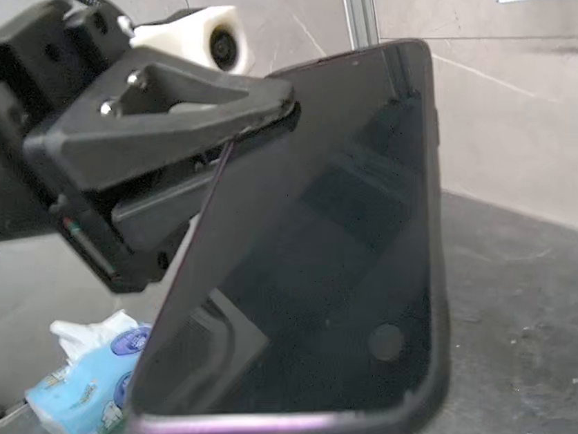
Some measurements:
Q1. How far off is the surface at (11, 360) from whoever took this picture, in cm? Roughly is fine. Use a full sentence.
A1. The surface at (11, 360) sits 68 cm from the camera.

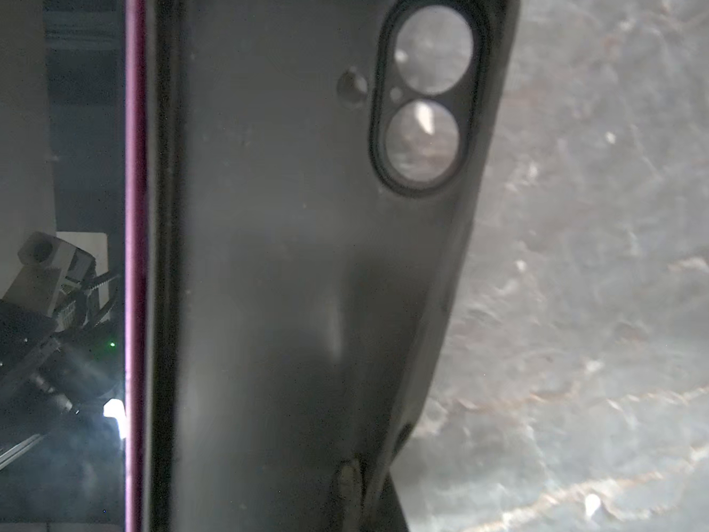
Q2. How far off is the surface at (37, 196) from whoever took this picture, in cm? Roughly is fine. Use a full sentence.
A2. The surface at (37, 196) sits 8 cm from the camera.

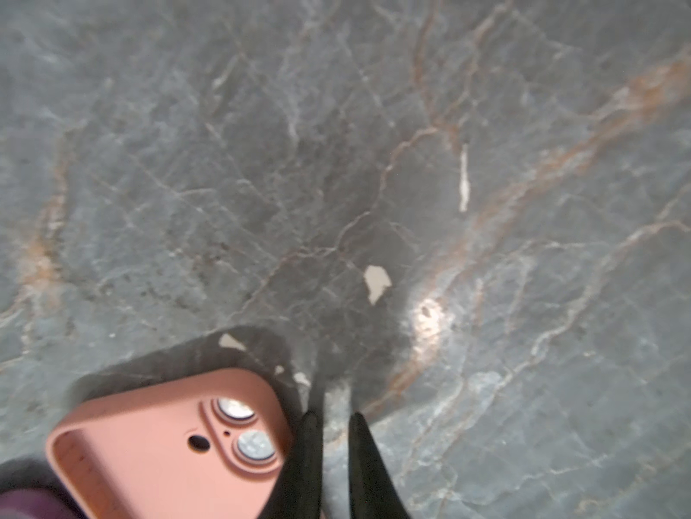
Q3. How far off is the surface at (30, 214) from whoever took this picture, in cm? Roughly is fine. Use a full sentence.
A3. The surface at (30, 214) sits 8 cm from the camera.

